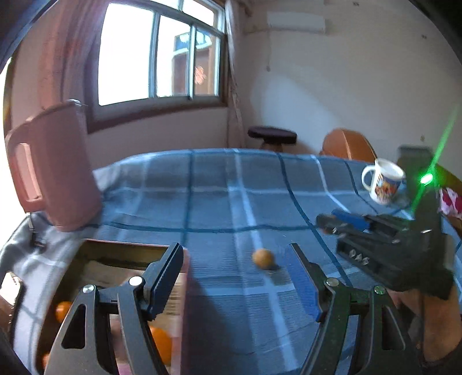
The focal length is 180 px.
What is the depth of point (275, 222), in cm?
27.5
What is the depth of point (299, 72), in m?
1.797
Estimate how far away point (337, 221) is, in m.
0.170
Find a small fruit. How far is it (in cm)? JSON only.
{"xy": [263, 259], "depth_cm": 19.6}
